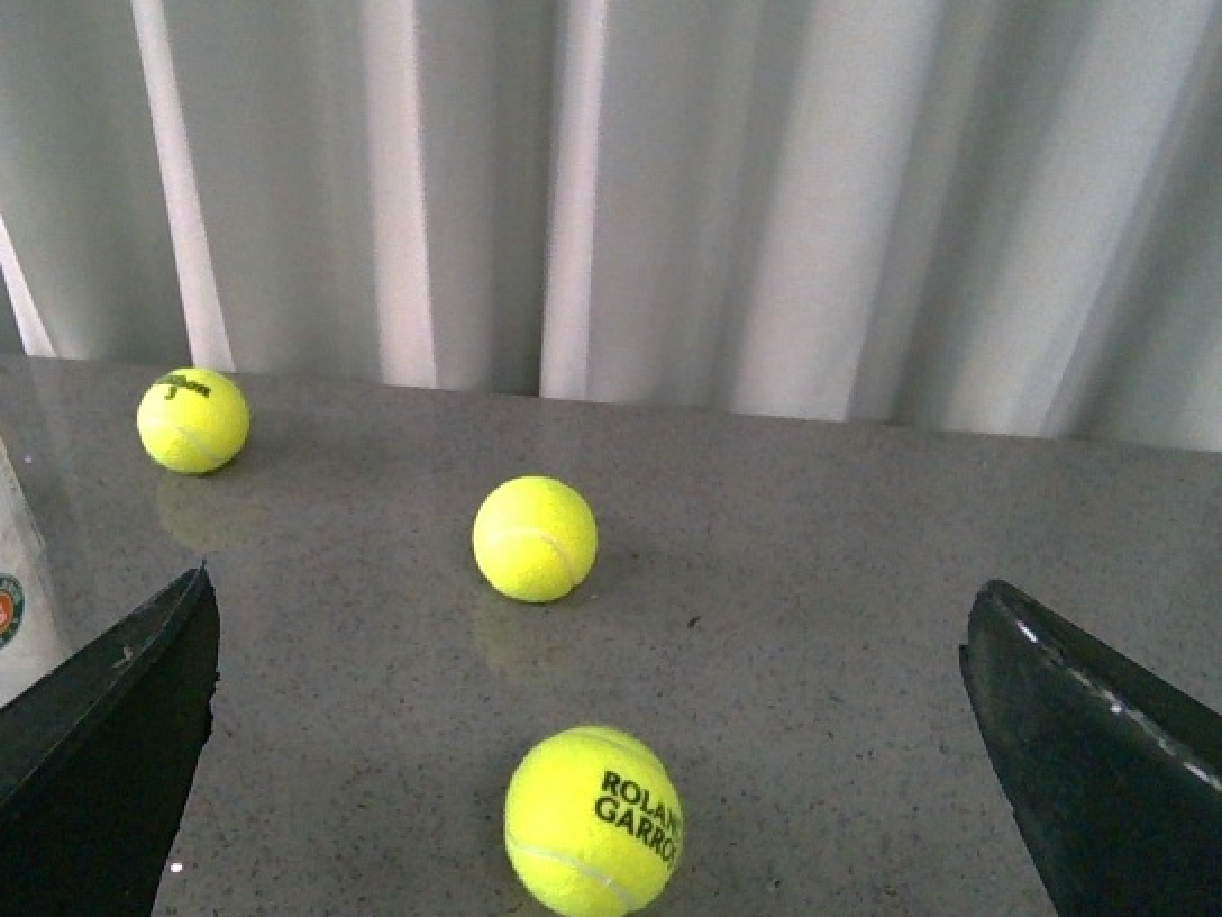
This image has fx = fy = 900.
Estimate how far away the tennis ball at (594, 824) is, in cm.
32.9
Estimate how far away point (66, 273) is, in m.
0.69
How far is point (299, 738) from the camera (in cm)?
41.0
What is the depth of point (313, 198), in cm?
66.4
